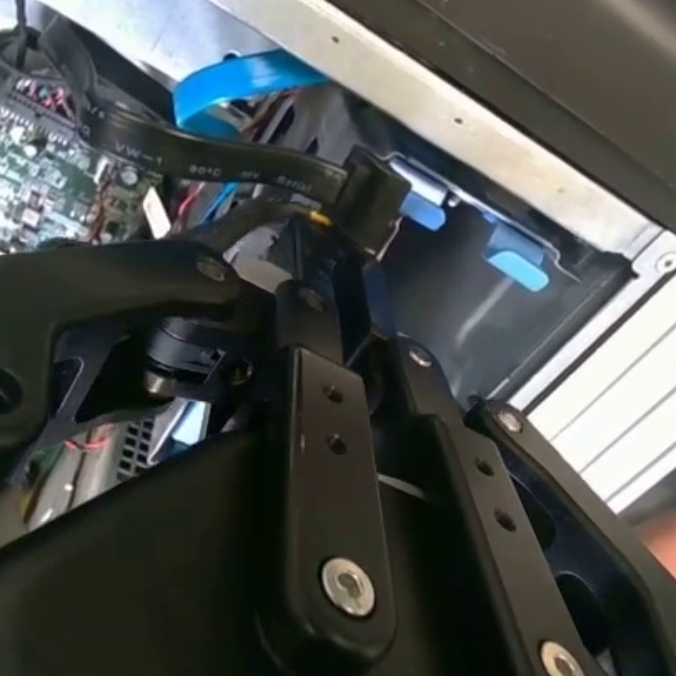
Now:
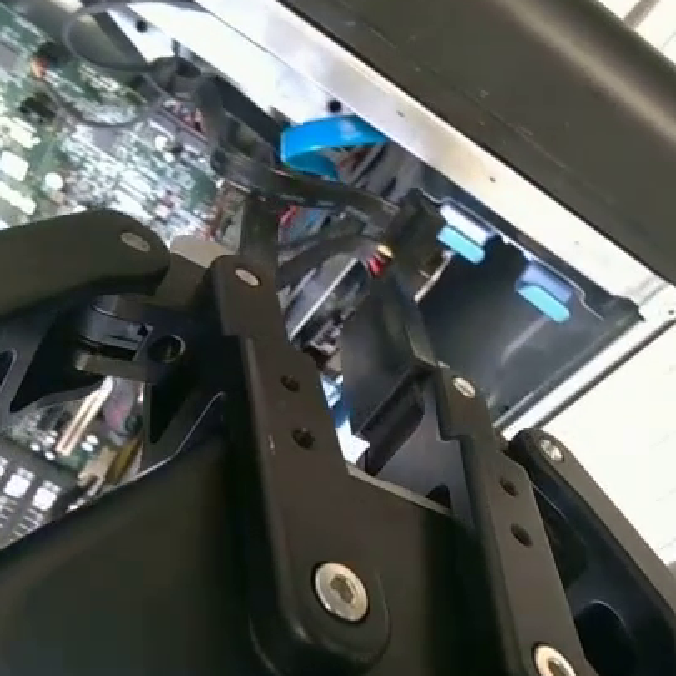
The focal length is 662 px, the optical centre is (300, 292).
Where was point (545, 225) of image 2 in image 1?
[524, 174]
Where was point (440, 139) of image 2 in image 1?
[391, 73]
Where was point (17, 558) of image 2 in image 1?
on the gripper
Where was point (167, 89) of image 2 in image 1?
[17, 66]
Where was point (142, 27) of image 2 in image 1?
out of view
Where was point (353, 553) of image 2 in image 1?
on the gripper
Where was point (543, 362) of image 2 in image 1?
[512, 339]
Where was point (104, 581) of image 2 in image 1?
on the gripper
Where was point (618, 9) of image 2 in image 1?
out of view
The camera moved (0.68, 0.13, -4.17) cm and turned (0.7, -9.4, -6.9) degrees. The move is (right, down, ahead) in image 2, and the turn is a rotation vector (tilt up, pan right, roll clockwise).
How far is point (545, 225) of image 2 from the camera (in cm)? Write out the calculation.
Match in image 1: (524, 174)
Lens distortion: small
Corrected for the turn = (524, 174) rotated by (-0.7, 9.4, 6.9) degrees = (666, 210)
Disparity in x = 666 - 545 = 121 px
Pixels from centre = 666 - 300 = 366 px
Depth = (focal length * move right - pixels from centre * move ahead) / disparity = (662 * 0.68 - 366 * (-4.17)) / 121 = (450.16 - (-1526.22)) / 121 = 1976.38 / 121 = 16.3 cm
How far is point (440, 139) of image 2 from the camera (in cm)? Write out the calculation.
Match in image 1: (391, 73)
Lens distortion: small
Corrected for the turn = (391, 73) rotated by (-0.7, 9.4, 6.9) degrees = (531, 93)
Disparity in x = 531 - 440 = 91 px
Pixels from centre = 531 - 300 = 231 px
Depth = (focal length * move right - pixels from centre * move ahead) / disparity = (662 * 0.68 - 231 * (-4.17)) / 91 = (450.16 - (-963.27)) / 91 = 1413.43 / 91 = 15.5 cm
